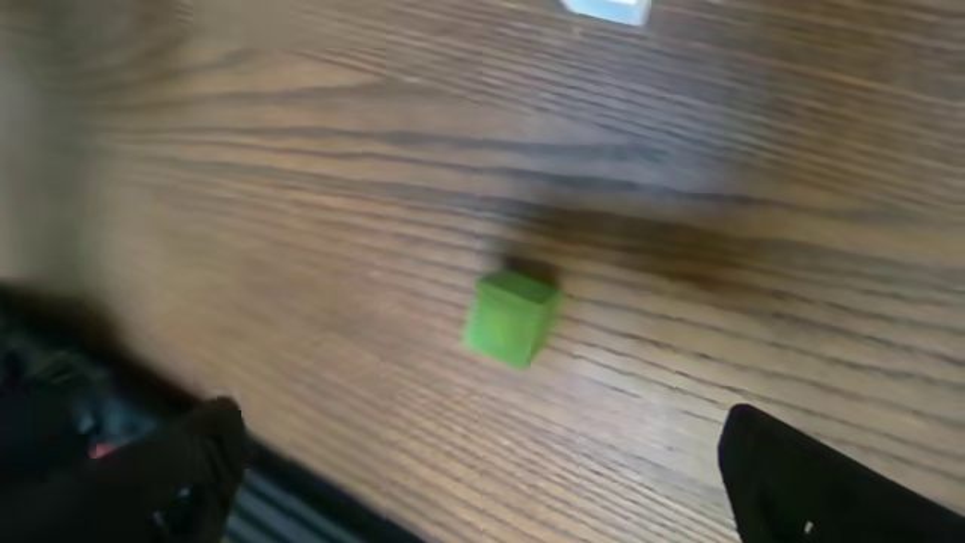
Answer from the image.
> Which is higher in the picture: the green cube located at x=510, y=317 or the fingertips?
The green cube located at x=510, y=317
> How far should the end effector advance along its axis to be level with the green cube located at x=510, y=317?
74mm
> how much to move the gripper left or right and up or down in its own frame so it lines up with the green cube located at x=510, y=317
Right: 9mm, then down: 21mm
